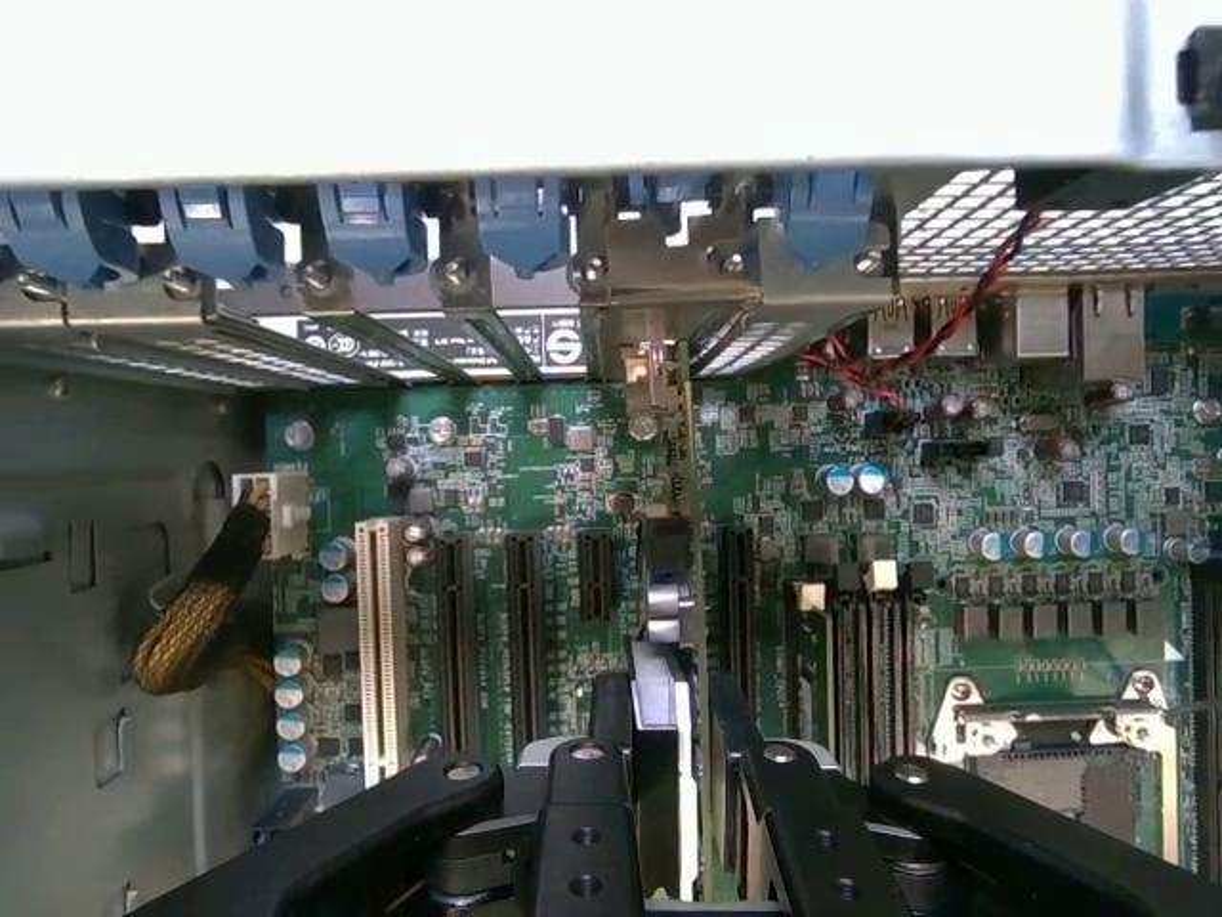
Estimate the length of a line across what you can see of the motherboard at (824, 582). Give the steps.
Physical size: about 27.5 cm
Endpoints: (275, 582), (1200, 582)
Size in the image = 1200 - 275 = 925 px
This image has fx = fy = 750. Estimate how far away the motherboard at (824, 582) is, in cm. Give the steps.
Distance from the camera = focal length * physical size / size in the image = 750 * 27.5 / 925 = 22.3 cm
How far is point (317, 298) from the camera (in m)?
0.11
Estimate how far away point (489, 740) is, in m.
0.22
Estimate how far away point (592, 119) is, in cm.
6.8
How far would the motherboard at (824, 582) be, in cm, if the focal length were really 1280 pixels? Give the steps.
Distance from the camera = focal length * physical size / size in the image = 1280 * 27.5 / 925 = 38.1 cm
